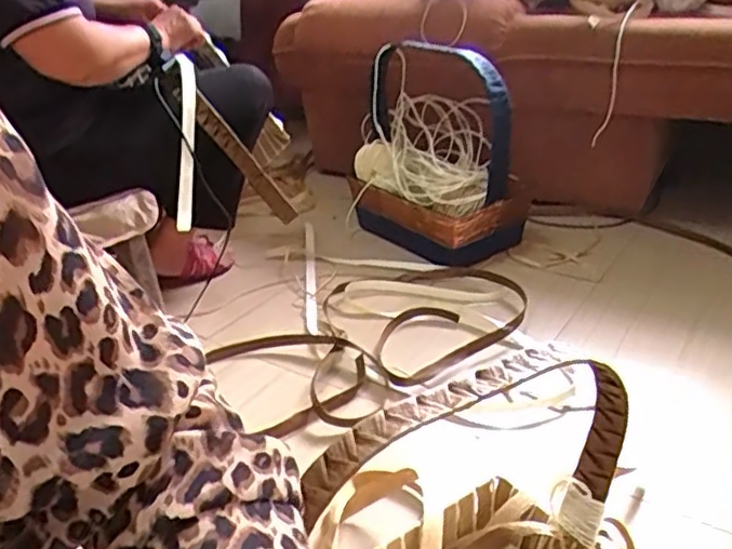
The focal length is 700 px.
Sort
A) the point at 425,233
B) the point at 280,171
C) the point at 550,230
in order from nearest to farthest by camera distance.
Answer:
the point at 425,233, the point at 550,230, the point at 280,171

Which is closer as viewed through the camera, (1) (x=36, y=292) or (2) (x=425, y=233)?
(1) (x=36, y=292)

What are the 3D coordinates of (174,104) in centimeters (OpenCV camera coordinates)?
(-34.6, -30.8, 125.9)

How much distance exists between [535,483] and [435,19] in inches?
50.13

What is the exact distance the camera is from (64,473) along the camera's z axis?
0.752 feet

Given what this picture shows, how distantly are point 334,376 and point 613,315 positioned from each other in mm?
667

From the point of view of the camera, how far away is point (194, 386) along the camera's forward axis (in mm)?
268

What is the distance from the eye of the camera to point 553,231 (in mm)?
1906

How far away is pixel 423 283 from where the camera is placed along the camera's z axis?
5.063ft

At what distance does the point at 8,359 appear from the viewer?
8.62 inches

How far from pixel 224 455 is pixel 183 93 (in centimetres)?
111.7

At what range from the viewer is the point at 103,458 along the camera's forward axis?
0.234 metres

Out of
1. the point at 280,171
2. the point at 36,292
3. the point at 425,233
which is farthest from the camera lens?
the point at 280,171

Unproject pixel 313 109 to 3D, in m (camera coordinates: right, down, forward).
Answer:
(-0.152, -0.475, 2.006)

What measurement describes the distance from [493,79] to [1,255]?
138.6cm

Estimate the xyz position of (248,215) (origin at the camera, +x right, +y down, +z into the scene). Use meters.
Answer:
(-0.318, -0.159, 1.879)

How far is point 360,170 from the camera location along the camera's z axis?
70.81 inches

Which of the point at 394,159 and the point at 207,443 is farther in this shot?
the point at 394,159

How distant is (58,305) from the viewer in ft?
0.758

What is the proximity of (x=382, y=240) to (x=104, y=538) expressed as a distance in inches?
60.67

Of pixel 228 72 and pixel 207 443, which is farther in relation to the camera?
pixel 228 72

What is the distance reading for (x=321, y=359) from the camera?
1338 mm

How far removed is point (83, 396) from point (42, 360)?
0.068ft
